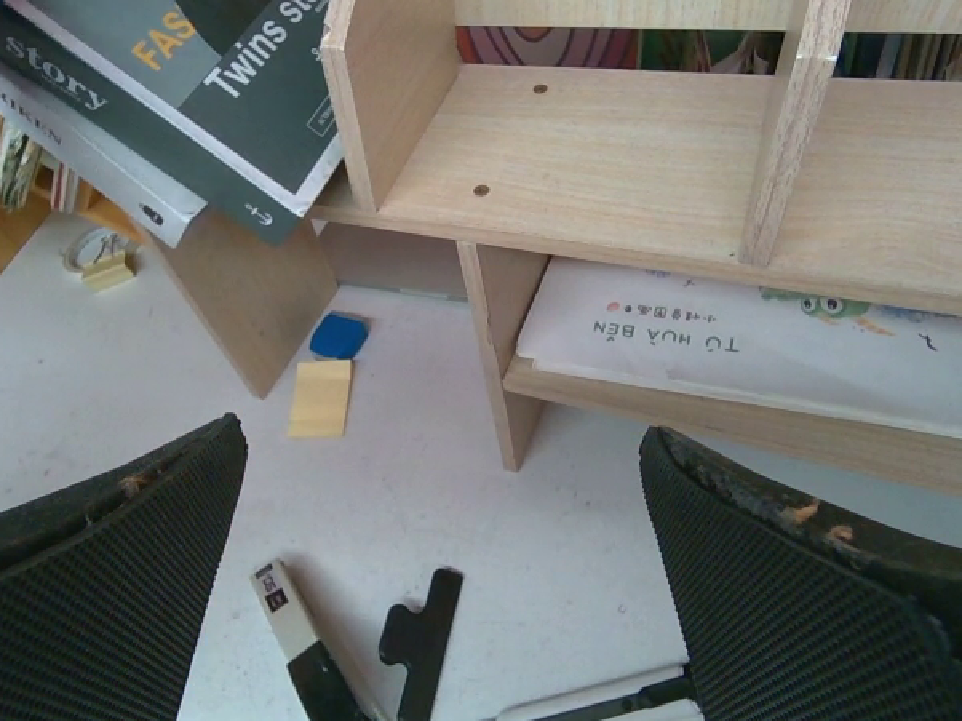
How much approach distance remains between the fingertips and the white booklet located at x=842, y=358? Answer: 143mm.
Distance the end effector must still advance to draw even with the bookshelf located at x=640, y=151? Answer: 203mm.
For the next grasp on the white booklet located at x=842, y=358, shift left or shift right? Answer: Right.
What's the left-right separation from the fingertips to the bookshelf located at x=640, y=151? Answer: Right 96mm.
